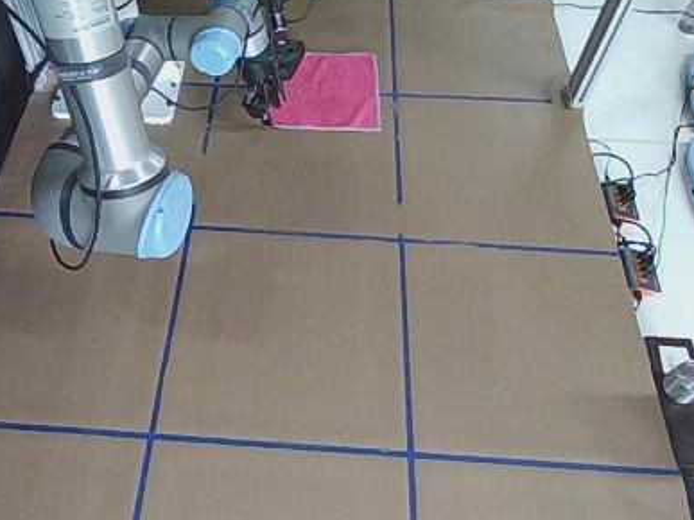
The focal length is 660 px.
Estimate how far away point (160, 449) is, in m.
1.010
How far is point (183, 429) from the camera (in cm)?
103.0
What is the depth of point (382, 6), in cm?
164.6
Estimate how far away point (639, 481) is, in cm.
97.9
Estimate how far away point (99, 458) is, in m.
1.003
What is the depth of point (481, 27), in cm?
159.8
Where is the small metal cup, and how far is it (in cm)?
(685, 382), 108.1 cm
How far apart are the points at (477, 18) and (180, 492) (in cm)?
130.0
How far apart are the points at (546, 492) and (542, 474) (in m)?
0.026
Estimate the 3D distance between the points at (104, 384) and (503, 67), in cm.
111.8
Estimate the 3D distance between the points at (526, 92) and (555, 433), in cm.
78.2
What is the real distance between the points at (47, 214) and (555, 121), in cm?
107.2
